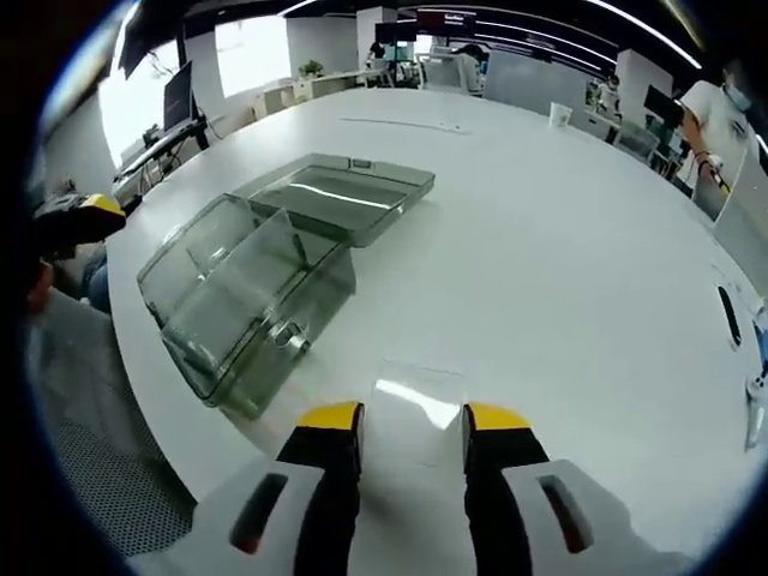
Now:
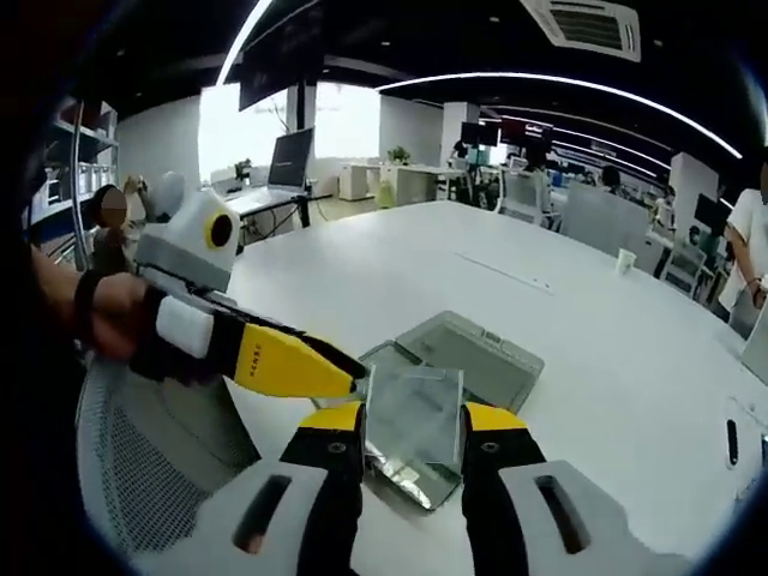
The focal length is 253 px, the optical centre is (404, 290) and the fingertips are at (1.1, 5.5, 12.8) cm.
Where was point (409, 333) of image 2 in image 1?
[255, 182]
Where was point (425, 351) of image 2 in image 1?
[270, 196]
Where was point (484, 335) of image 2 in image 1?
[351, 165]
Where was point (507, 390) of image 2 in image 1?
[371, 211]
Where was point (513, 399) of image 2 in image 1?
[377, 219]
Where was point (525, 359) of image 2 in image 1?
[403, 176]
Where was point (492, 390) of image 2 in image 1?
[349, 215]
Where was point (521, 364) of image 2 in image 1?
[398, 185]
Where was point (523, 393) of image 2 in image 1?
[398, 210]
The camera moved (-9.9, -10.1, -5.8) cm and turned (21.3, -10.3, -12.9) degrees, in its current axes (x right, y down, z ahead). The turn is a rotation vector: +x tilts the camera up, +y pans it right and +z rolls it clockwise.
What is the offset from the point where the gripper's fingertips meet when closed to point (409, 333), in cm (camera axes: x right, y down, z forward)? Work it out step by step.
In image 1: (255, 182)
Lens distortion: too large to triangulate
Estimated depth ~ 32.2 cm
Right of the camera = (x - centre x) * depth / focal length = (409 - 404) * 32.2 / 253 = 0.6 cm
Down from the camera = (y - centre y) * depth / focal length = (333 - 290) * 32.2 / 253 = 5.5 cm
Offset = (right, down, depth) - fingertips = (0.6, 5.5, 32.2) - (1.1, 5.5, 12.8) = (-0.5, 0.0, 19.4) cm
Between the fingers? no
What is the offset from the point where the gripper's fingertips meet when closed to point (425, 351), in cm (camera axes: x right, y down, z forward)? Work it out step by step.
In image 1: (270, 196)
Lens distortion: too large to triangulate
Estimated depth ~ 30.4 cm
Right of the camera ~ 2.6 cm
Down from the camera ~ 7.5 cm
Offset = (right, down, depth) - fingertips = (2.6, 7.5, 30.4) - (1.1, 5.5, 12.8) = (1.5, 2.0, 17.6) cm
Between the fingers? no
